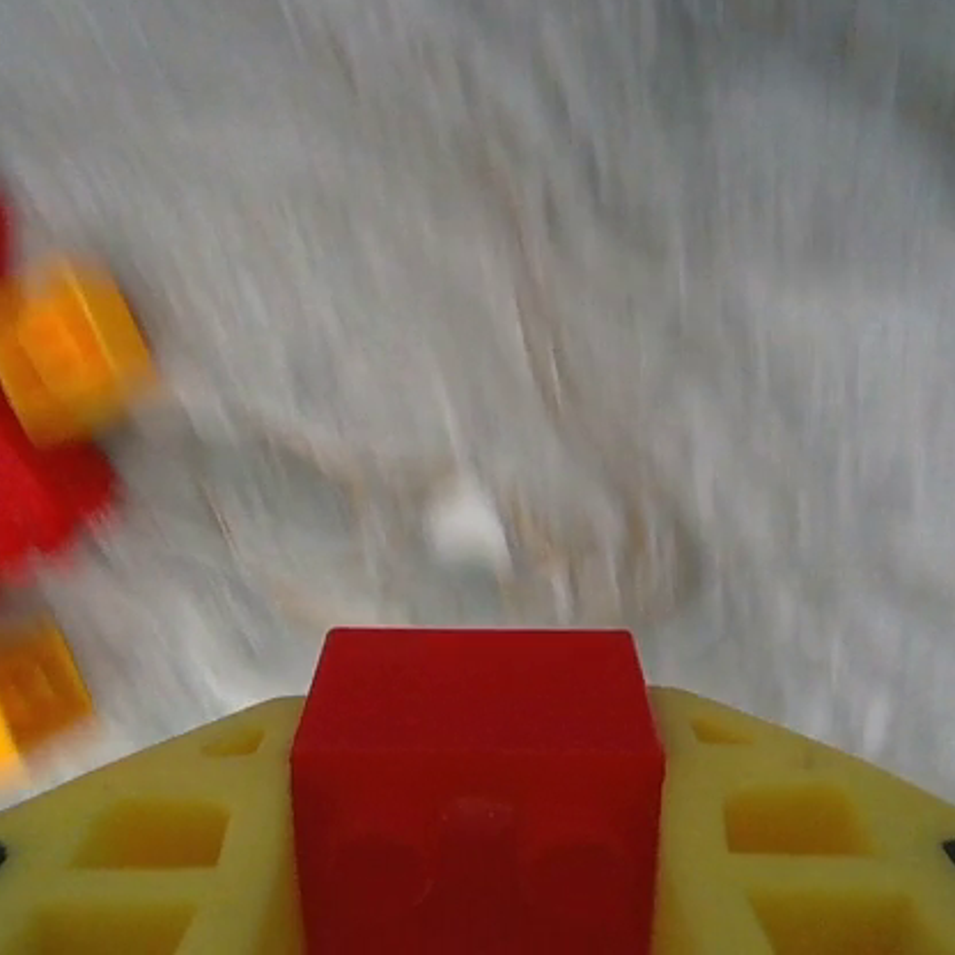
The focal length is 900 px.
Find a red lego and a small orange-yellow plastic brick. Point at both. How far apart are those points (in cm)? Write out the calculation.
Red lego: pixel (476, 770), depth ≈ 6.8 cm
Small orange-yellow plastic brick: pixel (58, 334), depth ≈ 22.9 cm
Offset in the image plane ≈ 11.4 cm
Depth offset = 22.9 − 6.8 = 16.1 cm
Distance = √(offset in the image plane² + depth offset²) = √(11.4² + 16.1²) = 19.7 cm
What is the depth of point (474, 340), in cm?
22.4
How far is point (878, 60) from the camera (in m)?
0.203
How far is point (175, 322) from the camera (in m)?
0.243
